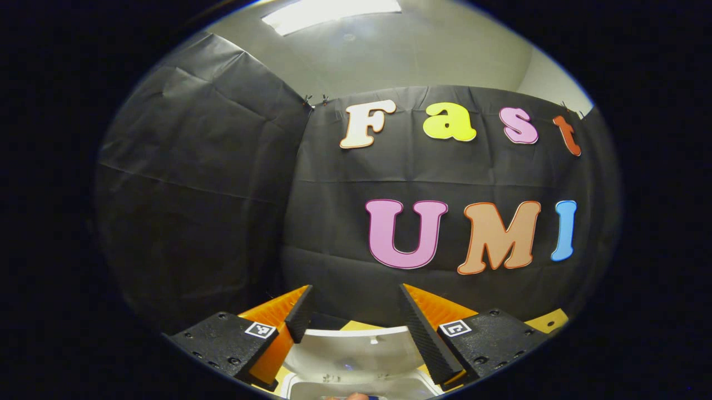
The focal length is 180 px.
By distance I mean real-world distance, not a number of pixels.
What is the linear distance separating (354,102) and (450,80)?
1.09 m

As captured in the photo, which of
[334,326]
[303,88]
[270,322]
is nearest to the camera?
[270,322]

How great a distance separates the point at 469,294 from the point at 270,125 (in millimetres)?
1125

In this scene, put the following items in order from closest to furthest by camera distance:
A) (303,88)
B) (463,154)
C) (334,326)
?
1. (463,154)
2. (334,326)
3. (303,88)

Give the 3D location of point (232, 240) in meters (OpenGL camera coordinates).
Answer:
(-0.420, -0.150, -0.481)

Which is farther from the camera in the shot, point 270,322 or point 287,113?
point 287,113

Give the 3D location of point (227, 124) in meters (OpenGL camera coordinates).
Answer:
(-0.417, 0.285, -0.410)

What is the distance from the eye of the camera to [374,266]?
0.67m

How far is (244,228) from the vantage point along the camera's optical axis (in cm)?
54.0

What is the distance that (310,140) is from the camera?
2.758 feet

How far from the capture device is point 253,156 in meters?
0.56

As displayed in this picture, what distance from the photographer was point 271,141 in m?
0.64

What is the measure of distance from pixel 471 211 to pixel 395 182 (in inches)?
12.79

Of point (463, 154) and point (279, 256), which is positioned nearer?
point (463, 154)

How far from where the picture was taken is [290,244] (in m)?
0.77

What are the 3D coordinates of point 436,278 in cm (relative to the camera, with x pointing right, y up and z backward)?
(31.6, -33.9, -57.4)

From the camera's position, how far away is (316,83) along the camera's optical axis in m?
1.51

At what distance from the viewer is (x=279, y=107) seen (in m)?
0.63

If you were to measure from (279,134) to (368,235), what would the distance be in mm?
630

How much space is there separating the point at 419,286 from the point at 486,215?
407 mm

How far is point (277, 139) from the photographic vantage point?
0.67 meters

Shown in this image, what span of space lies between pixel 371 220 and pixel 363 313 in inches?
19.41
